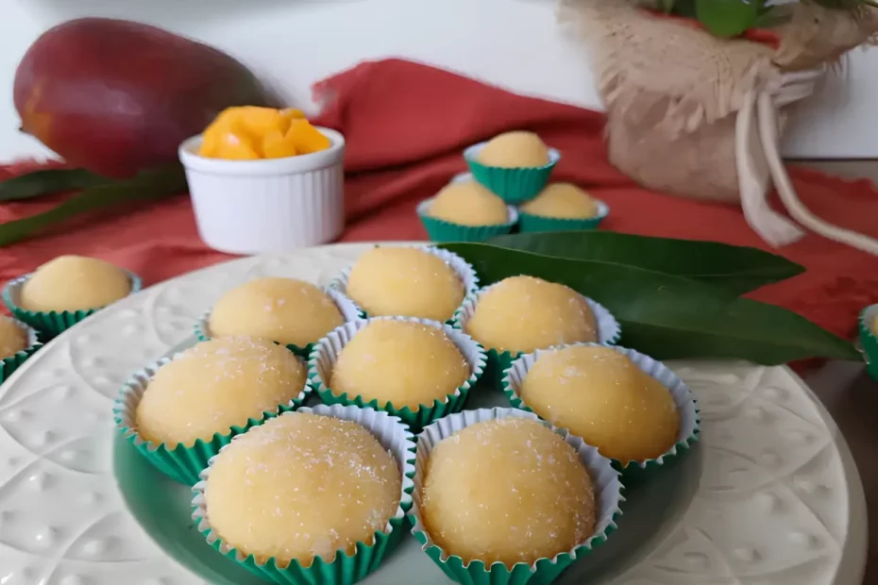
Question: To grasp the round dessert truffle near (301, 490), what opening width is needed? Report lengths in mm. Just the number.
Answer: 32

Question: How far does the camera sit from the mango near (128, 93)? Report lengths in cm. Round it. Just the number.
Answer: 40

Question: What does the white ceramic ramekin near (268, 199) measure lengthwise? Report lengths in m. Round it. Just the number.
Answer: 0.05

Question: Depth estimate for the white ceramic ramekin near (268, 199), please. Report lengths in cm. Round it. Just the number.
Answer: 36

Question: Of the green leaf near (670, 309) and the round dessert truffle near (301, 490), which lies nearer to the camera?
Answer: round dessert truffle

